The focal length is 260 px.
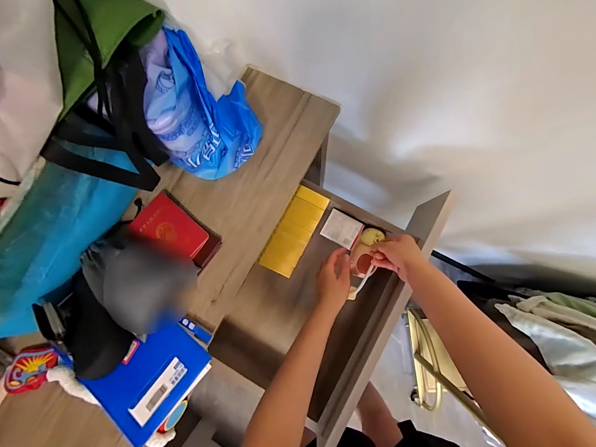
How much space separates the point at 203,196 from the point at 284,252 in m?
0.194

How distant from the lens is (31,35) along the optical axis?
23.3 centimetres

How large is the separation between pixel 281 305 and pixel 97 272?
1.205 feet

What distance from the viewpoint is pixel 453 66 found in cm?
45.3

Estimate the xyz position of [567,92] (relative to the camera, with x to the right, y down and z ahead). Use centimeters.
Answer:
(42.6, -20.8, 40.3)

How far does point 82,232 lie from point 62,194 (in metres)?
0.082

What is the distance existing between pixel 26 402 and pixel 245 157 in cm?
57.7

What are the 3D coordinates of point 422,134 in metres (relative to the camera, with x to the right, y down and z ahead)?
(0.253, -0.180, 0.518)

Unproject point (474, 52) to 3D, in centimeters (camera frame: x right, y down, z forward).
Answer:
(29.7, -28.8, 43.0)

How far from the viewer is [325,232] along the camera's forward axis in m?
0.573

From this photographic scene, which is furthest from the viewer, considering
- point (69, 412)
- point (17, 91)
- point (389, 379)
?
point (389, 379)

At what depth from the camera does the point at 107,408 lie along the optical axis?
1.390ft

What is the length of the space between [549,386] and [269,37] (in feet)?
1.956

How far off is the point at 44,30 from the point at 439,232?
1.904 feet

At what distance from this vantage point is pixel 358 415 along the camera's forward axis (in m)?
0.789

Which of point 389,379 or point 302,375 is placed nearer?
point 302,375

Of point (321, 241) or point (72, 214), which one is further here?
point (321, 241)

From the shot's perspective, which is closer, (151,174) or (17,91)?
(17,91)

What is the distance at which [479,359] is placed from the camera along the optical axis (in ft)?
0.981

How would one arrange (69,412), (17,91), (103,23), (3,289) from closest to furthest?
(17,91), (103,23), (3,289), (69,412)

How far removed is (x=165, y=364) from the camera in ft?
1.426

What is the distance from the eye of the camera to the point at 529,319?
581 millimetres

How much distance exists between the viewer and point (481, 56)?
0.427 m
